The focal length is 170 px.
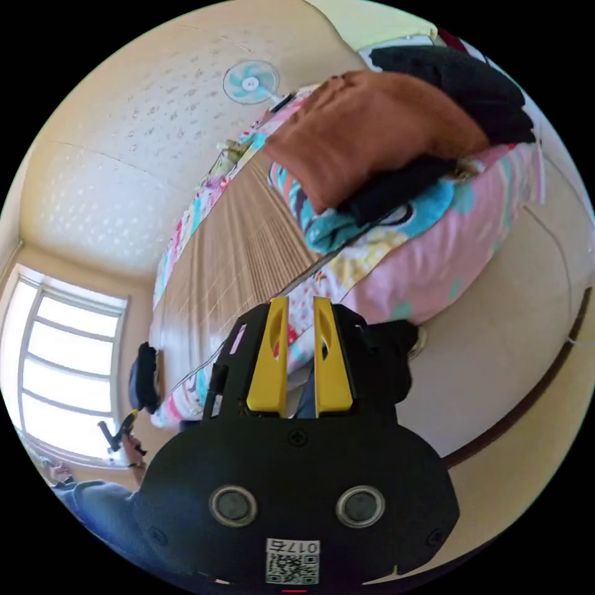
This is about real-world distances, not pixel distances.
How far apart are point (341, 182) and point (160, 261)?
2598 mm

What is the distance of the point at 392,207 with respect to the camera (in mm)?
194

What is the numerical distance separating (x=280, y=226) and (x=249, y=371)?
0.430 meters

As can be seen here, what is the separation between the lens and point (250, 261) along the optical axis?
48.5cm

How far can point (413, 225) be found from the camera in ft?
0.661

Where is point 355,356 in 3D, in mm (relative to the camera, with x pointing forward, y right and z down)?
(75, 27, 24)

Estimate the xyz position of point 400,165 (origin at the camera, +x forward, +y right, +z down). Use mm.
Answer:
(157, 131, -176)

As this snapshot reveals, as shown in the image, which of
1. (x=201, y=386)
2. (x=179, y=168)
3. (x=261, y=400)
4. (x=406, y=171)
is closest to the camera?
(x=261, y=400)

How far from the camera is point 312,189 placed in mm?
198

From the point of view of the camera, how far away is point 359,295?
0.839 feet

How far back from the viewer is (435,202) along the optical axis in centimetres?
17.4

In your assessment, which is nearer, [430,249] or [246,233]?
[430,249]

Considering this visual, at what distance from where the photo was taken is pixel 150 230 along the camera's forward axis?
1.524 m

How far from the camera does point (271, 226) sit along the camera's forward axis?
46.0cm

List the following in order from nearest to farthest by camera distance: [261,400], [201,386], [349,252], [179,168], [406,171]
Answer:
[261,400]
[406,171]
[349,252]
[201,386]
[179,168]

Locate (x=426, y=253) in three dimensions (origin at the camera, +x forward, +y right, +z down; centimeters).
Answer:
(19.7, 17.9, -6.9)

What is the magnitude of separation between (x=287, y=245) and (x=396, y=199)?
261 millimetres

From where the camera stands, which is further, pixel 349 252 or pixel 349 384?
pixel 349 252

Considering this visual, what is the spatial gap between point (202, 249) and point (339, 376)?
0.973 m

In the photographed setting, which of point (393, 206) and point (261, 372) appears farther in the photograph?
point (393, 206)

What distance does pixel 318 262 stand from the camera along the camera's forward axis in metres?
0.315

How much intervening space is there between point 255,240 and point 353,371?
0.504 meters

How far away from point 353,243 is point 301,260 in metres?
0.121
